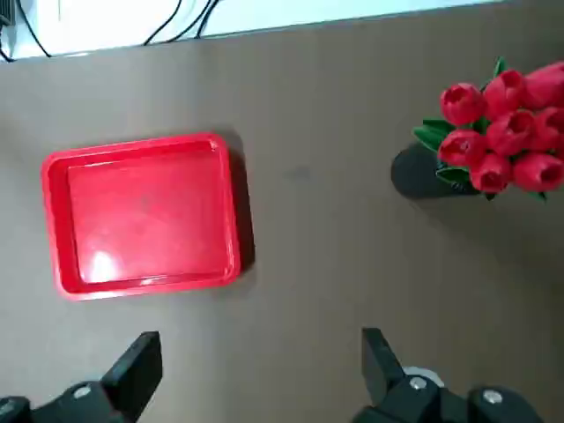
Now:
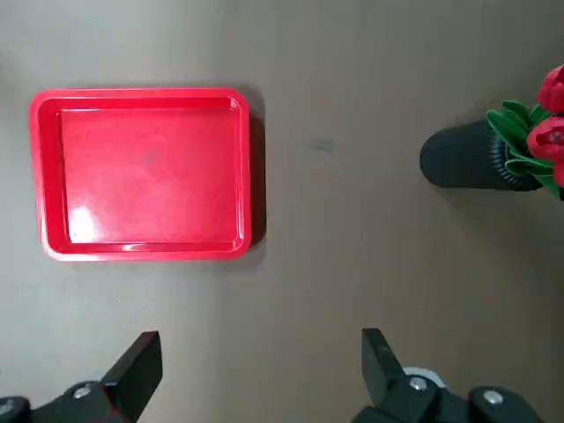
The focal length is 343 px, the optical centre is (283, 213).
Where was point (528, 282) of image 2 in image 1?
[516, 282]
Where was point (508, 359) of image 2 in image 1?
[509, 362]
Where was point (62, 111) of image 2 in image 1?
[68, 169]
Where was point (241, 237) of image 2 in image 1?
[232, 264]
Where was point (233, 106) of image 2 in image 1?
[214, 147]
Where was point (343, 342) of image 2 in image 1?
[340, 357]
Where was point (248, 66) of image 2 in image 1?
[224, 111]
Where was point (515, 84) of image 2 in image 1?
hidden
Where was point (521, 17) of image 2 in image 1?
[466, 38]
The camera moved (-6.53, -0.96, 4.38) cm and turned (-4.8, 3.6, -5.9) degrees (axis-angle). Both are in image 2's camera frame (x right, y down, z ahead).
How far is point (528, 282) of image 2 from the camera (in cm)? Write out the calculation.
Match in image 1: (516, 282)
Lens distortion: small
With the camera's turn undone = (516, 282) rotated by (4.8, -3.6, 5.9) degrees = (476, 272)
Parallax in x = 476 - 528 = -52 px
Pixels from centre = 476 - 283 = 193 px
Depth = (focal length * move right - pixels from centre * move ahead) / parallax = (343 * (-6.53) - 193 * 4.38) / (-52) = (-2239.79 - 845.34) / (-52) = -3085.13 / (-52) = 59.3 cm
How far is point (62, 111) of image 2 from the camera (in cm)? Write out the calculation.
Match in image 1: (68, 169)
Lens distortion: small
With the camera's turn undone = (68, 169) rotated by (4.8, -3.6, 5.9) degrees = (40, 112)
Parallax in x = 40 - 62 = -22 px
Pixels from centre = 40 - 283 = -243 px
Depth = (focal length * move right - pixels from centre * move ahead) / parallax = (343 * (-6.53) - (-243) * 4.38) / (-22) = (-2239.79 - (-1064.34)) / (-22) = -1175.45 / (-22) = 53.4 cm
